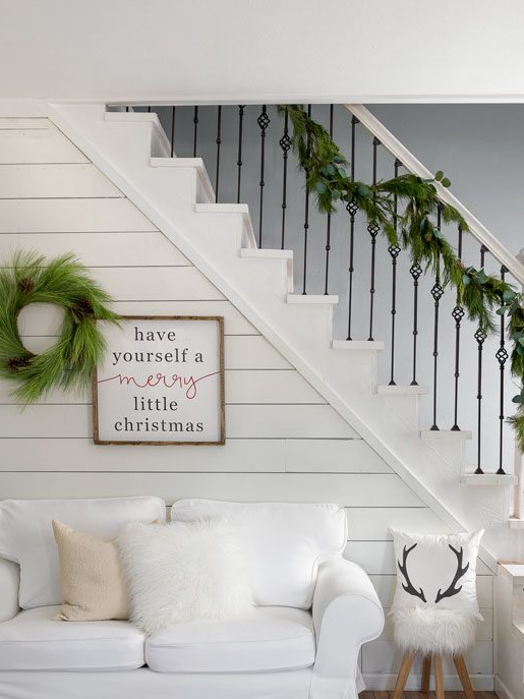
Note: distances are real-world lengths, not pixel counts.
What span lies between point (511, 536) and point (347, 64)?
7.07 feet

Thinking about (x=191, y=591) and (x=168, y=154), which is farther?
(x=168, y=154)

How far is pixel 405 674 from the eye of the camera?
11.1 feet

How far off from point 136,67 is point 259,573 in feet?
6.99

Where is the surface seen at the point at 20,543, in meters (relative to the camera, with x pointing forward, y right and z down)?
(3.44, -1.03, 0.83)

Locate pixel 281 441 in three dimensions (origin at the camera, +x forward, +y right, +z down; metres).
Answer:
(3.69, 0.09, 0.42)

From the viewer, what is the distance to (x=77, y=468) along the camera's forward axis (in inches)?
147

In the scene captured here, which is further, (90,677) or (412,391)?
(412,391)

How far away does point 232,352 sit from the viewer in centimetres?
372

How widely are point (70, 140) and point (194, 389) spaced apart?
1262 millimetres

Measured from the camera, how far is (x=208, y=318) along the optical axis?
370 cm

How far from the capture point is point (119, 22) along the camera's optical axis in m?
2.96

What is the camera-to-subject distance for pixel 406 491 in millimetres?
3638

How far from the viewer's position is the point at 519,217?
5.02m

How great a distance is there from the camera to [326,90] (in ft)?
11.7

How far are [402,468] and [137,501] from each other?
3.90 ft

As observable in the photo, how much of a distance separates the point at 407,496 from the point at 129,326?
4.86 ft

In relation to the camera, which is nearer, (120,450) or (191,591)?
(191,591)

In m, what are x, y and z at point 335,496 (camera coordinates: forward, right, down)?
(3.66, 0.33, 0.67)

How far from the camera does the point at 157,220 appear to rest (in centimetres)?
374

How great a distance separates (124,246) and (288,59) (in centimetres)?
111
